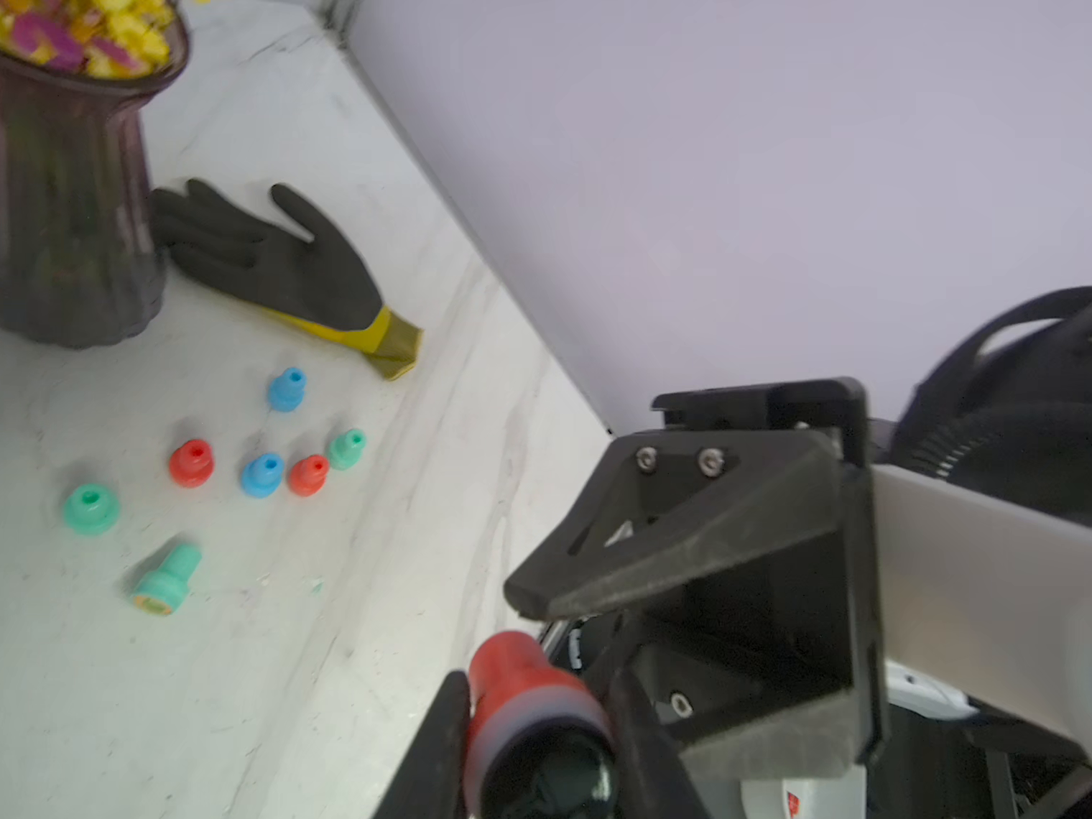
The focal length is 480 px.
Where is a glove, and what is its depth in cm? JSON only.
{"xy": [308, 282], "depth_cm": 44.8}
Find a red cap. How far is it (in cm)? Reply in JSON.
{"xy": [193, 462], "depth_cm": 32.6}
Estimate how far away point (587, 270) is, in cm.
65.8
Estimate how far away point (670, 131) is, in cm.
53.0
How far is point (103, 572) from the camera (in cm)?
30.3
